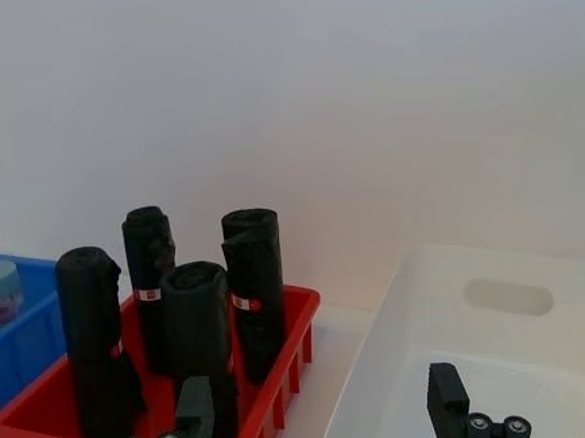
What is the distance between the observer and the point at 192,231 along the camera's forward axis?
0.65 m

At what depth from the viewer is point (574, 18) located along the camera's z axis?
17.37 inches

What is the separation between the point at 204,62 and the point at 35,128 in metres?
0.25

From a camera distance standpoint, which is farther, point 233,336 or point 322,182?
point 322,182

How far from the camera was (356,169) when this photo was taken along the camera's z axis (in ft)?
1.82

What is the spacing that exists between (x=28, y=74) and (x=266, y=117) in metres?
0.30

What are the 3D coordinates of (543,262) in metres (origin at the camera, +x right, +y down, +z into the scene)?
(0.225, 0.039, 0.466)

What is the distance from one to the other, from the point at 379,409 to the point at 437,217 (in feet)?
0.70

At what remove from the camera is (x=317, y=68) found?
1.726 feet

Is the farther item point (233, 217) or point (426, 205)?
point (426, 205)

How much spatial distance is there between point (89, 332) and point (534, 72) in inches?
16.77

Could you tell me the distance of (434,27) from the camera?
0.48 meters

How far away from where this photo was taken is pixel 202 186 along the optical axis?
0.62 m

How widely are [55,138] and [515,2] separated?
53.0 cm

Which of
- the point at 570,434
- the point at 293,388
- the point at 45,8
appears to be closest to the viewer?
the point at 570,434

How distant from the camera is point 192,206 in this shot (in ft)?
2.08

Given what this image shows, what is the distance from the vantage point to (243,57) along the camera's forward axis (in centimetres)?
54.5

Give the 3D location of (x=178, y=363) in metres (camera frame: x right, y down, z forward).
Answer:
(-0.075, 0.095, 0.352)

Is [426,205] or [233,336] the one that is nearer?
[233,336]

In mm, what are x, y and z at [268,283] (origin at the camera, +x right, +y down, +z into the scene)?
(-19, 54, 445)

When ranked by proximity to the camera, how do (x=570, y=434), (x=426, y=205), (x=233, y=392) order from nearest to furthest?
(x=233, y=392), (x=570, y=434), (x=426, y=205)

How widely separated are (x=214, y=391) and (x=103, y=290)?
104 millimetres

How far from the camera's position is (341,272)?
1.992 feet
